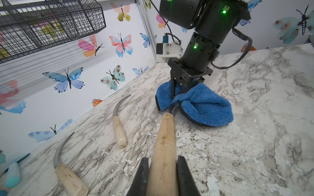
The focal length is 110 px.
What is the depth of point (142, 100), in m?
0.428
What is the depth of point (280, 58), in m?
0.343
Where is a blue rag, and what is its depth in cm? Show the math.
Pixel: (203, 104)
Opposite edges: (158, 87), (233, 115)
Size in the image = sqrt((233 - 158)^2 + (115 - 87)^2) = 80 px
Real size ≈ 18.9 cm
Distance = focal length * real size / size in the image = 110 * 18.9 / 80 = 26.0 cm
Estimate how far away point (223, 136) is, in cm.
20.9
